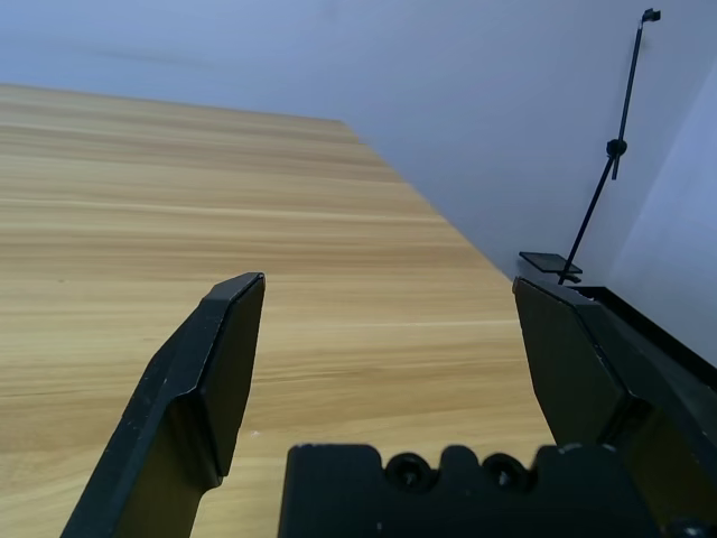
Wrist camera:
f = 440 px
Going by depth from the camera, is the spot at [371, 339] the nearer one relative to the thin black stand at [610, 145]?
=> yep
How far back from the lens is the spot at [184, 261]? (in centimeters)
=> about 36 cm
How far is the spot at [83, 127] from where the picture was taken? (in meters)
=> about 0.71 m
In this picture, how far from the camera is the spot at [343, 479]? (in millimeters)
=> about 60 mm
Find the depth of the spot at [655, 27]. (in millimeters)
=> about 1396 mm
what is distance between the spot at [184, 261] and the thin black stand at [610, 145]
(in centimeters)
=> about 163 cm
